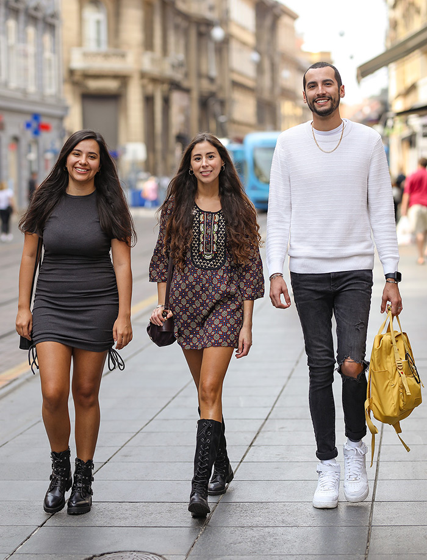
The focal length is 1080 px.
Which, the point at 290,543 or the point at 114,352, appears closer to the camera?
the point at 290,543

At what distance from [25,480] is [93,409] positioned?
0.71 m

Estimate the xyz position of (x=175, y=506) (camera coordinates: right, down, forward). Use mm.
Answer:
(-174, 1049, 4988)

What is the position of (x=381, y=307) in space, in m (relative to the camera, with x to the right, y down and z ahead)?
(0.76, 0.13, 4.86)

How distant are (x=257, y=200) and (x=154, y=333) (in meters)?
39.1

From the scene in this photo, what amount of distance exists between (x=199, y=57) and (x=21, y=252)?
1999 inches

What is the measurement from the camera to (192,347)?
4957 mm

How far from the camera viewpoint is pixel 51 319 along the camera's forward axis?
498cm

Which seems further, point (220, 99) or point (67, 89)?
point (220, 99)

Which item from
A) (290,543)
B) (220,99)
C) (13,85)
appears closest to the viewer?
(290,543)

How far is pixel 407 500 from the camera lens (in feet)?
16.2

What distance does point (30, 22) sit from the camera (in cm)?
4497

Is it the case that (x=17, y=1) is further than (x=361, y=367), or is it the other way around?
(x=17, y=1)

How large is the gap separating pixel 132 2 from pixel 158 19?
354cm

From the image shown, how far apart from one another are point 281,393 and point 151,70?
171 ft

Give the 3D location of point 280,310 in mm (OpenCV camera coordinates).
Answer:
(813, 375, 13086)

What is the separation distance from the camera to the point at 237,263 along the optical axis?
4.98 m

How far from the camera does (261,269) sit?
506cm

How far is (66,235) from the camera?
499cm

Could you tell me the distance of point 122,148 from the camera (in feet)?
168

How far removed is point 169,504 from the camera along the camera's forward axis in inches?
197

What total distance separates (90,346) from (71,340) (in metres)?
0.10

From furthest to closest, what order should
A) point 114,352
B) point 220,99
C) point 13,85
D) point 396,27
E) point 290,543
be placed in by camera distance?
1. point 220,99
2. point 396,27
3. point 13,85
4. point 114,352
5. point 290,543
